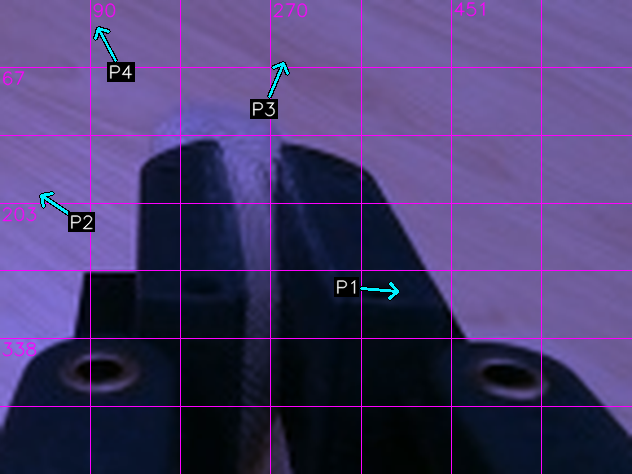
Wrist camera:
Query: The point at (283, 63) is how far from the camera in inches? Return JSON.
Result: {"estimate_in": 14.1}
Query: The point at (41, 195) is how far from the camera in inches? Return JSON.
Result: {"estimate_in": 11.6}
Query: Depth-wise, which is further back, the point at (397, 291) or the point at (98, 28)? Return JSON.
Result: {"estimate": "point at (98, 28)"}
